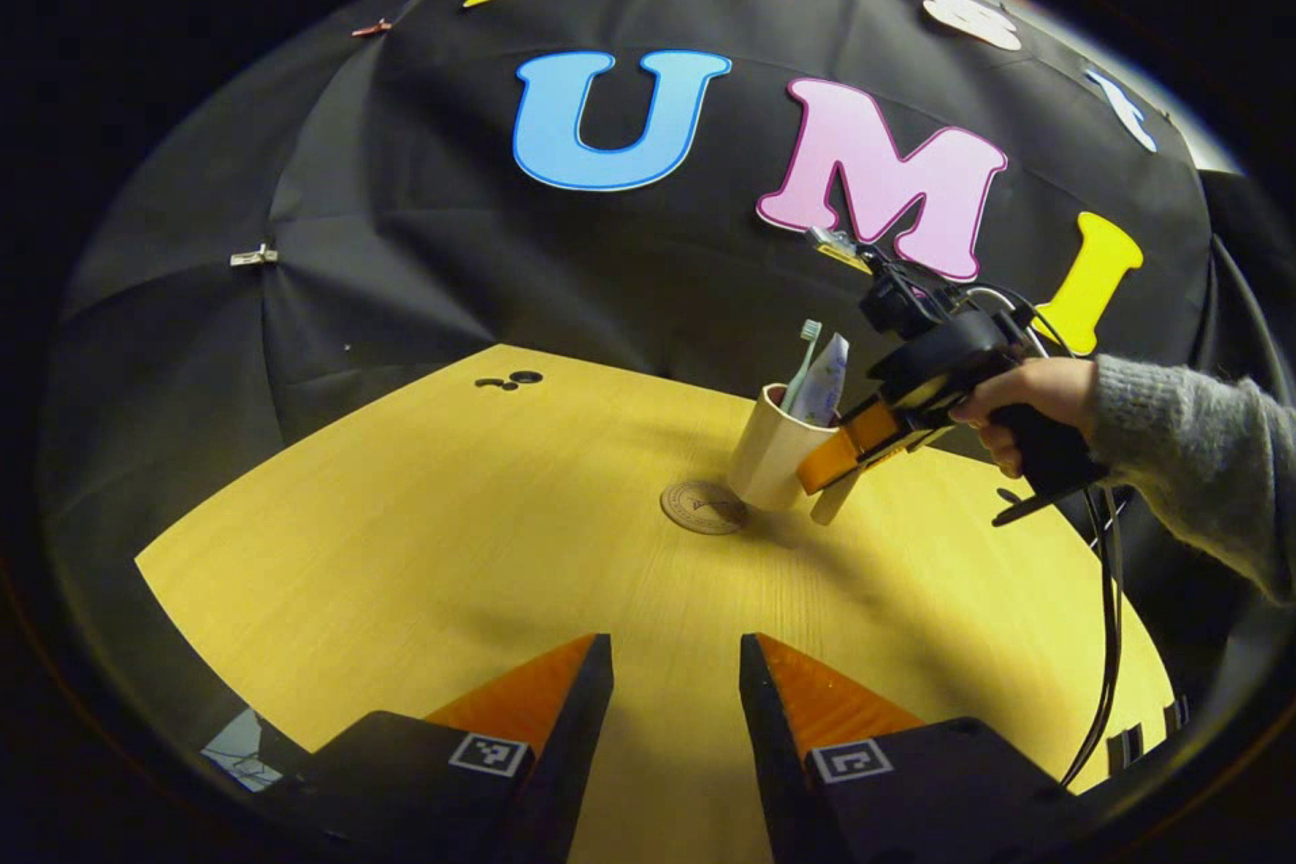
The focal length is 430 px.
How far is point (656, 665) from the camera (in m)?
0.264
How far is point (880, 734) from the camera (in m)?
0.079
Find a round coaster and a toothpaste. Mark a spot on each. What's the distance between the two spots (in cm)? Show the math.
Round coaster: pixel (702, 504), depth ~ 45.4 cm
Toothpaste: pixel (822, 389), depth ~ 36.8 cm
Difference in the image plane ~ 16.4 cm
Depth difference = 45.4 - 36.8 = 8.6 cm
Straight-line distance = sqrt(difference in the image plane**2 + depth difference**2) = sqrt(16.4**2 + 8.6**2) = 18.5 cm
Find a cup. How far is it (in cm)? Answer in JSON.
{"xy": [779, 436], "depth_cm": 36.8}
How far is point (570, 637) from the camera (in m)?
0.270
